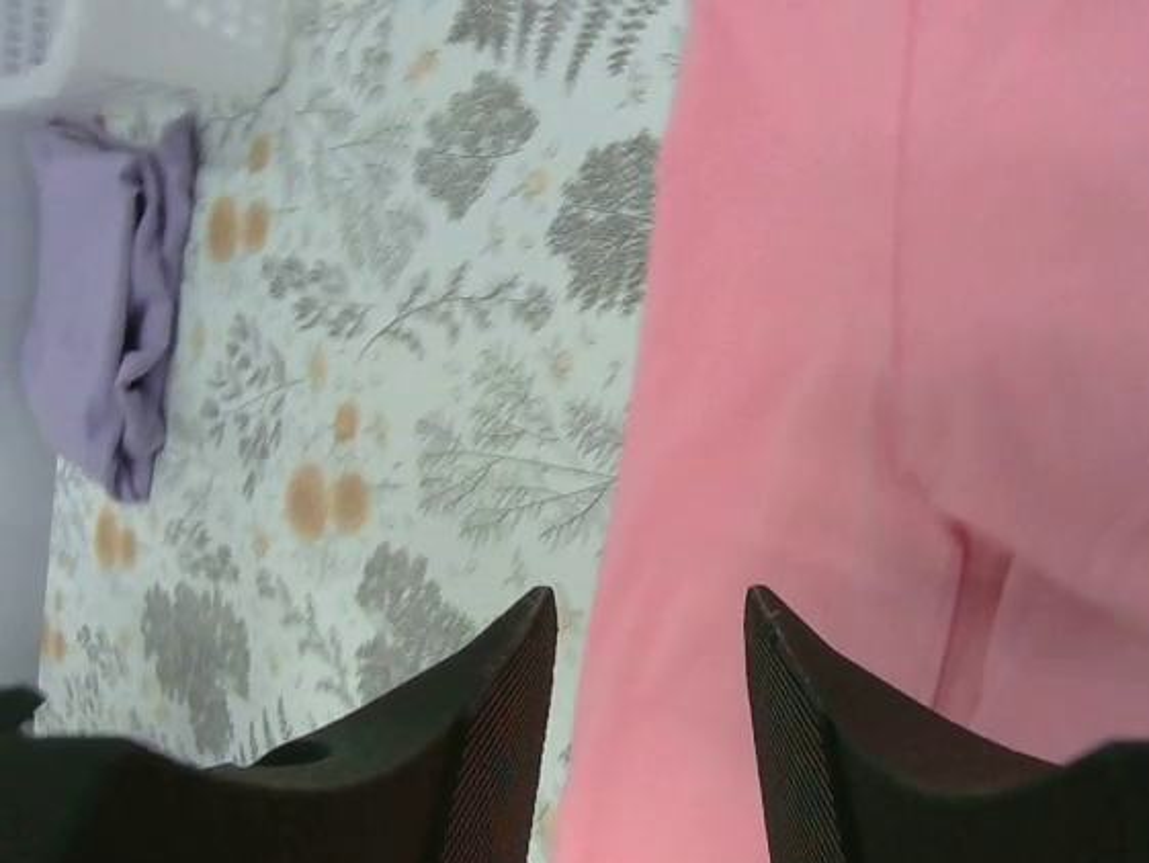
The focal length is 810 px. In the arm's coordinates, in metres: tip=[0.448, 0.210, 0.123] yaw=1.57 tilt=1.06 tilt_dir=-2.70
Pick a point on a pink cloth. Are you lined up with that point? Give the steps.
Pink cloth: pixel (971, 398)
Going straight down, the gripper lands at: (862, 578)
Offset right in the image ≈ 0.031 m
Offset up in the image ≈ 0.048 m
Image right, in the arm's axes = (cos(yaw), sin(yaw)) = (cos(1.57), sin(1.57)) = (0.001, 1.000)
Image up, in the arm's axes = (-sin(yaw), cos(yaw)) = (-1.000, 0.001)
Move = offset right * image right + offset up * image up = 0.031 * (0.001, 1.000) + 0.048 * (-1.000, 0.001) = (-0.048, 0.031) m
New position = tip + move = (0.448, 0.210) + (-0.048, 0.031) = (0.400, 0.241) m
Length of the move = sqrt((-0.048)^2 + 0.031^2) = 0.057 m
Lined up (within 0.02 m)? 0.057 >= 0.02, so no
